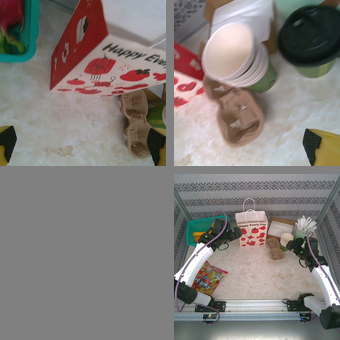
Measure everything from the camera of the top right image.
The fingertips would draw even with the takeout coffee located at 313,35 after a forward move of 0.11 m.
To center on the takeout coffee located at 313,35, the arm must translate right.
